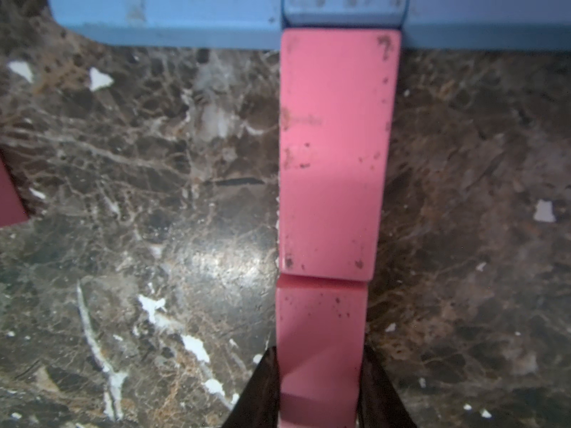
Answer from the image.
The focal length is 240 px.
**Exercise: find the lateral displacement from the fingertips to the blue bar at [162, 22].
(A) right 3.9 cm
(B) left 3.9 cm**
(B)

**What's the depth of the blue bar at [162, 22] in this frame?
(A) 12.5 cm
(B) 26.4 cm
(C) 2.8 cm
(D) 5.9 cm**
(D)

**Tell me whether the blue bar at [162, 22] is above or below the gripper axis in the wrist view, and how far.
(A) up 10.2 cm
(B) down 10.2 cm**
(A)

